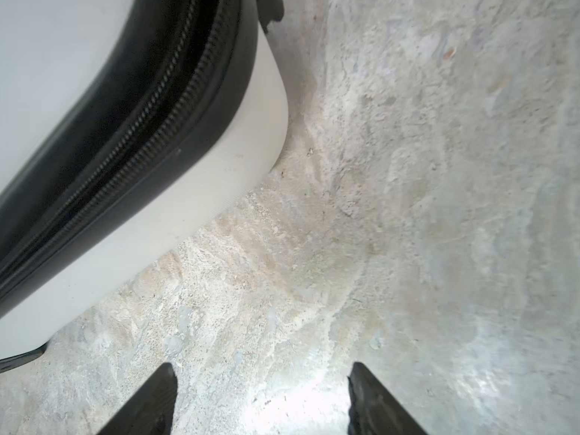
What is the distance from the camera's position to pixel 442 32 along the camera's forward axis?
0.155 metres

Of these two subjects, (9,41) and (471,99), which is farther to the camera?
(471,99)

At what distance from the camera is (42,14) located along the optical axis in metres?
0.069

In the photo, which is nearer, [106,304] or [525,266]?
[525,266]

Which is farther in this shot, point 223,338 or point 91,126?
point 223,338

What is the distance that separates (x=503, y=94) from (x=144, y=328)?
0.285 meters

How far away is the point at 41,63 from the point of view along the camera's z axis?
70 millimetres

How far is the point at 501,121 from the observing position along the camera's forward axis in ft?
0.473

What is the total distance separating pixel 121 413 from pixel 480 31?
0.713ft

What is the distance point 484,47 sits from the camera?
0.488ft

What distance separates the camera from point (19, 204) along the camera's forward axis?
7.3 centimetres

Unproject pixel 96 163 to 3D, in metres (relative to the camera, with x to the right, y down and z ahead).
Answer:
(-0.064, -0.017, 0.076)

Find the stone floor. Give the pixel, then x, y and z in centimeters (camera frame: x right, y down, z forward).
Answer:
[435,224], at (7.7, 0.5, 14.8)

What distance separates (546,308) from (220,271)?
7.11 inches

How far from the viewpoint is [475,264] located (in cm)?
14.2

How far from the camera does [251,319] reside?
0.175 meters

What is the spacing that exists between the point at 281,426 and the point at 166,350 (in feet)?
0.352

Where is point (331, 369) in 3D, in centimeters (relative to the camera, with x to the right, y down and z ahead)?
(2.4, 8.9, 15.6)
